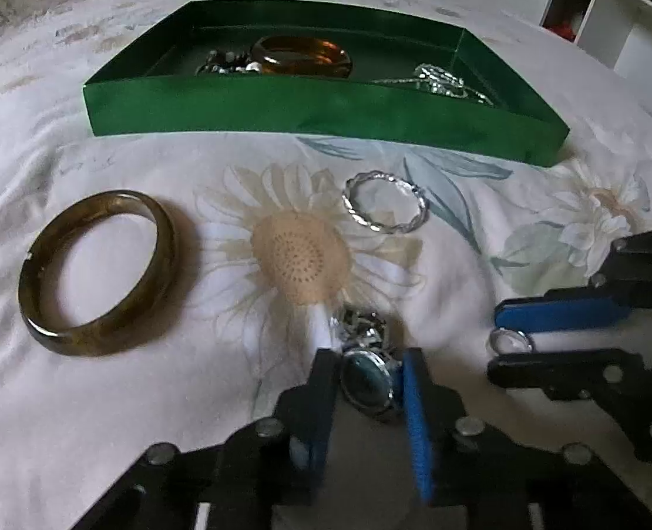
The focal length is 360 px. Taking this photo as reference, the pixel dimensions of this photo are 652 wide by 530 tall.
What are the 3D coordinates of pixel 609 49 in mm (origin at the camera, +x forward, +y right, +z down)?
(1164, 1403, -1123)

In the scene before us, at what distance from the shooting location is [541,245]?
6.04 inches

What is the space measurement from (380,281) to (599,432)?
0.107 meters

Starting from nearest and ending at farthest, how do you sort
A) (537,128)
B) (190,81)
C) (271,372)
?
(271,372), (190,81), (537,128)

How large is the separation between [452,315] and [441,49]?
337 millimetres

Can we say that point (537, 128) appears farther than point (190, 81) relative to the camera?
Yes

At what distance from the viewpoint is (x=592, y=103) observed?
31.5 centimetres

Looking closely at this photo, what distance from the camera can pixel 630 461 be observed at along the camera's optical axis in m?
0.087

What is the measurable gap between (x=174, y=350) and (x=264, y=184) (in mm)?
82

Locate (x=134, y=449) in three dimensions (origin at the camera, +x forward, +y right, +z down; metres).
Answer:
(0.087, -0.059, 0.054)

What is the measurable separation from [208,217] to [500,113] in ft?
0.546

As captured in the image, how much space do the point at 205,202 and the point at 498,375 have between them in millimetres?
133

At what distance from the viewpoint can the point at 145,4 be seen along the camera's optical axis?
1.358 ft

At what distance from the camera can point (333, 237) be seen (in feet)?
0.466

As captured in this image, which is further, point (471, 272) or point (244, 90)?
point (244, 90)

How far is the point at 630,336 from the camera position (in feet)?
0.406

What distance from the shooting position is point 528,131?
0.185 m

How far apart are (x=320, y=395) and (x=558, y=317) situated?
9.9 centimetres

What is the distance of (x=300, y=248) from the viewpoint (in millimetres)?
137

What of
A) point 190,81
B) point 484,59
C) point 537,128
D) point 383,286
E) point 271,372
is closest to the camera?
point 271,372

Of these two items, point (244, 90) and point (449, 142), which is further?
point (449, 142)

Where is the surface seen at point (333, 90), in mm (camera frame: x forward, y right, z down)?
(170, 2, -89)

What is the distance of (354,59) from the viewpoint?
0.273 metres
